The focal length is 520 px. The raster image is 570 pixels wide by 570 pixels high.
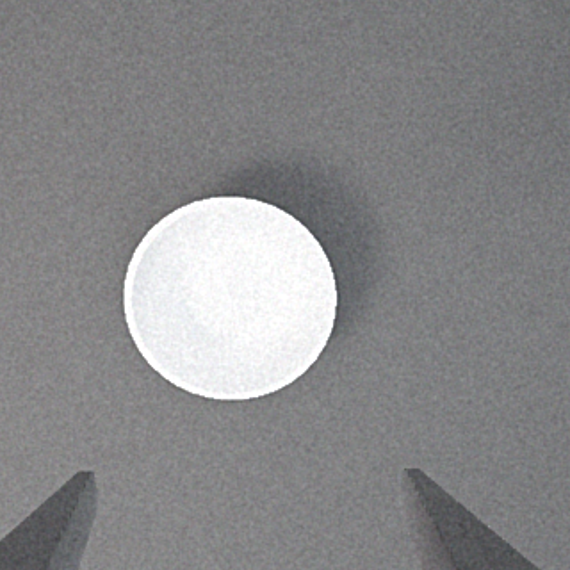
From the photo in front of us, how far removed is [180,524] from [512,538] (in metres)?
0.20

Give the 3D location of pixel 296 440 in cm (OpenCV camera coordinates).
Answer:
(0.6, 8.6, 27.5)

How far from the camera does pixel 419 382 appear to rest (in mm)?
270

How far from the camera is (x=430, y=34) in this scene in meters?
0.23

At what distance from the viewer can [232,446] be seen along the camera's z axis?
0.899 ft

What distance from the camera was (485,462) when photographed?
0.940 ft

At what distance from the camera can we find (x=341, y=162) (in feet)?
0.78

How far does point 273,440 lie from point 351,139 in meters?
0.16

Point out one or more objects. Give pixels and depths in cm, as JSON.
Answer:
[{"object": "bowl", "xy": [230, 298], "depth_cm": 24.7}]

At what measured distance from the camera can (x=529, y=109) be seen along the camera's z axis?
238mm

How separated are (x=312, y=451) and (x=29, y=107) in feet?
0.71

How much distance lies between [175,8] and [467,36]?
0.12m

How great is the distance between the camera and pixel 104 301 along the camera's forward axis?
0.25 metres

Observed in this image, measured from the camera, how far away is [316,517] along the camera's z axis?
11.44 inches

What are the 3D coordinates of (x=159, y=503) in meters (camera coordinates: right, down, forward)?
(-0.073, 0.127, 0.281)
